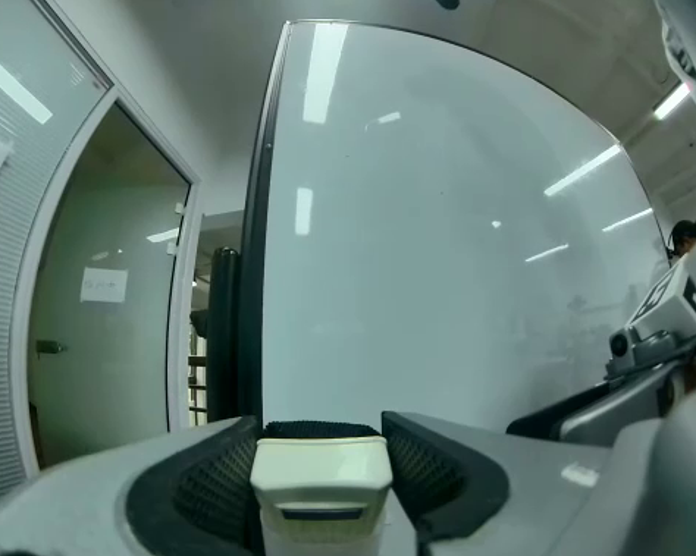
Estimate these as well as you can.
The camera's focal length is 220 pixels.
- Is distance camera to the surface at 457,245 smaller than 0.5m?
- yep
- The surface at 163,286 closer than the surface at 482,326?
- nope
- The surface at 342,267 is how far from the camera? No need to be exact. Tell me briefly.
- I'd estimate 0.18m.
